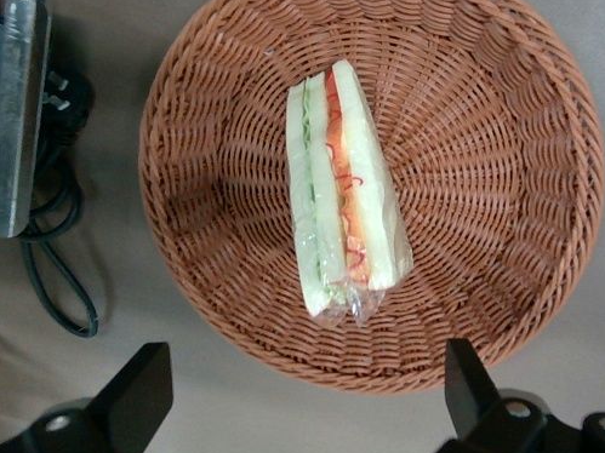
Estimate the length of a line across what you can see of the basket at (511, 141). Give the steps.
True size ≈ 29.1 cm
Edges: (158, 243), (587, 87)
Size in the image = √((587 - 158)² + (243 - 87)²) = 456 px
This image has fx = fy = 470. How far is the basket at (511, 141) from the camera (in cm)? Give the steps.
Distance = focal length × true size / size in the image = 470 × 29.1 / 456 = 30.0 cm
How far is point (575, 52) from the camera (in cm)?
30.7
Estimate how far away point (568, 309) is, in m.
0.361
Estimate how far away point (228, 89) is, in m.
0.323
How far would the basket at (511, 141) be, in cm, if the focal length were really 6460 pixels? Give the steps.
Distance = focal length × true size / size in the image = 6460 × 29.1 / 456 = 412.2 cm
